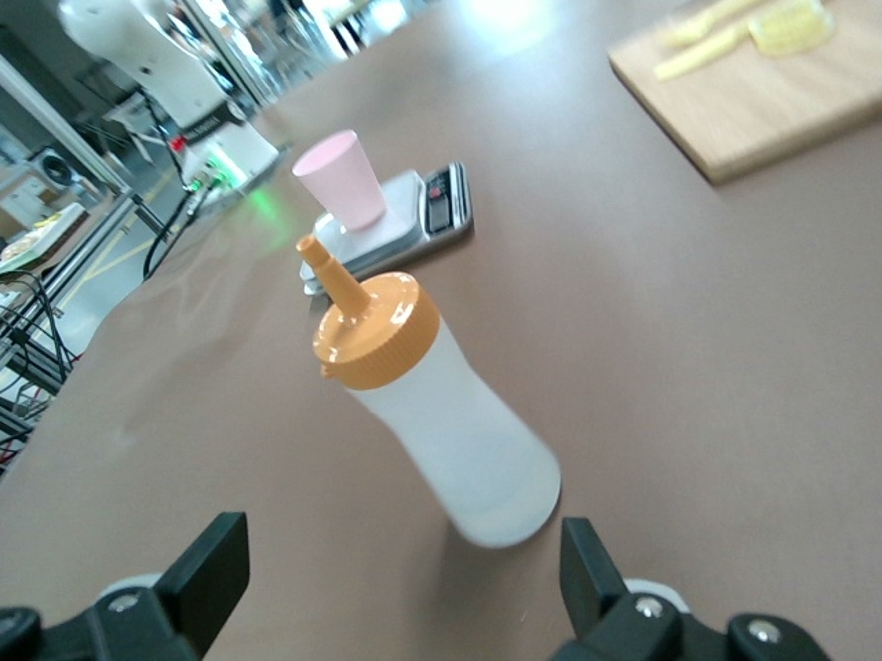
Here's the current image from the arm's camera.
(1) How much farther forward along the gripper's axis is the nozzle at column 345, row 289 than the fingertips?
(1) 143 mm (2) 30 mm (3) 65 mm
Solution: 3
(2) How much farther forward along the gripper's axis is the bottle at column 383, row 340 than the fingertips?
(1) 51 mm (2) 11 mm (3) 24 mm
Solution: 1
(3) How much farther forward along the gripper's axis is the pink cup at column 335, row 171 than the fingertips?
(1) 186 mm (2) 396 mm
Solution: 2
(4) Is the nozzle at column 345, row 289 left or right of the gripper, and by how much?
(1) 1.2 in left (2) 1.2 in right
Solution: 1
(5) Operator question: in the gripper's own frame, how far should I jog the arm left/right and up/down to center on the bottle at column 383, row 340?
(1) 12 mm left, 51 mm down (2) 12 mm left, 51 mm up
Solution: 2
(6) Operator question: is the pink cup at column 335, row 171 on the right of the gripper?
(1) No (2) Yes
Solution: 1
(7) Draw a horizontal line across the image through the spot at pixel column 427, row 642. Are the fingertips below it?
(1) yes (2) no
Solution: 2
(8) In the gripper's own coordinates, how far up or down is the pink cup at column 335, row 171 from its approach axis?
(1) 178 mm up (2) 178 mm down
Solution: 1
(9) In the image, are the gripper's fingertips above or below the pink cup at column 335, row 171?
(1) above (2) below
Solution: 2
